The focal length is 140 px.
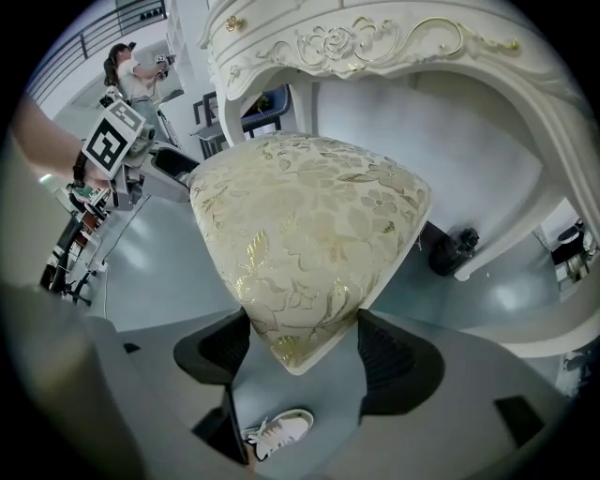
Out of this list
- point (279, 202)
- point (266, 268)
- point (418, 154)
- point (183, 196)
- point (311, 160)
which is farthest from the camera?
point (418, 154)

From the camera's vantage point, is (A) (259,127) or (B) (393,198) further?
(A) (259,127)

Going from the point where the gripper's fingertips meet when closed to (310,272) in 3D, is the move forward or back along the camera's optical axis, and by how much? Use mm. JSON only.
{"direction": "back", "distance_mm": 28}

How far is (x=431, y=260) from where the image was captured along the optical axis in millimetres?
468

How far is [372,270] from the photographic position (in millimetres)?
83

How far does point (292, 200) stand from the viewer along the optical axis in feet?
0.341

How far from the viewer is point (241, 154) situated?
15.1 cm

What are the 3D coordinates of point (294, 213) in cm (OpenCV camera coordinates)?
(-0.6, -1.9, 9.9)

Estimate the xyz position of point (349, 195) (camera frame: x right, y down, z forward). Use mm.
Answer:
(36, -35, 104)

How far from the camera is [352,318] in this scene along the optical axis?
7.7 cm

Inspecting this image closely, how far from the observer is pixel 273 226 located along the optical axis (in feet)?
0.314

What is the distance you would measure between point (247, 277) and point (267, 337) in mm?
38

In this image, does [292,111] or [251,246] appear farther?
[292,111]

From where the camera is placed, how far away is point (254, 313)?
0.072 metres

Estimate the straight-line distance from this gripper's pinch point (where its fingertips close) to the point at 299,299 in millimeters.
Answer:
41

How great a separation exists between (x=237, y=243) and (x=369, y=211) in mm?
98

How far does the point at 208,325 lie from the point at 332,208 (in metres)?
0.101

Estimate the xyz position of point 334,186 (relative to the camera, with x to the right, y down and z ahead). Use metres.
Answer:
(0.025, -0.044, 0.109)

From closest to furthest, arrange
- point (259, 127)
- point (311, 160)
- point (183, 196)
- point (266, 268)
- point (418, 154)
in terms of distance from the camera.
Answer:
point (266, 268)
point (311, 160)
point (183, 196)
point (418, 154)
point (259, 127)

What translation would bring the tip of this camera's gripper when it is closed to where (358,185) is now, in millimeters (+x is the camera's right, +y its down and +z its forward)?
(53, -99, 3)

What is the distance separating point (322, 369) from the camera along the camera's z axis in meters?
0.312

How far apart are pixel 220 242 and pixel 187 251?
0.774m

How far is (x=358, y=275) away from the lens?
0.080m

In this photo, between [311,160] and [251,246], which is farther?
[311,160]

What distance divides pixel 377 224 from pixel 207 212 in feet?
0.457

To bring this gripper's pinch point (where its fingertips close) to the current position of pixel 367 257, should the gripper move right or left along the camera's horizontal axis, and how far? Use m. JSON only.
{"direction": "right", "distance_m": 0.048}

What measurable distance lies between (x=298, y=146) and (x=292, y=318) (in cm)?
16.7
